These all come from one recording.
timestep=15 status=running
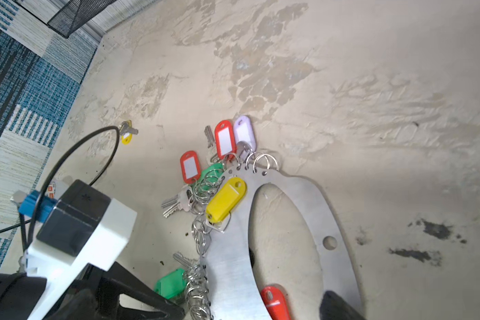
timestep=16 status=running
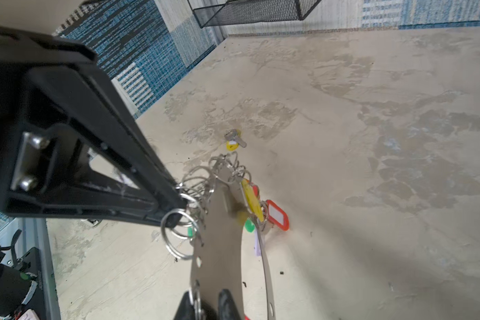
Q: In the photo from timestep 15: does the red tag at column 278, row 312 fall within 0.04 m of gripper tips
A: No
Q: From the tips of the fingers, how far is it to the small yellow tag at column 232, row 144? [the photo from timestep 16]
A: Roughly 0.333 m.
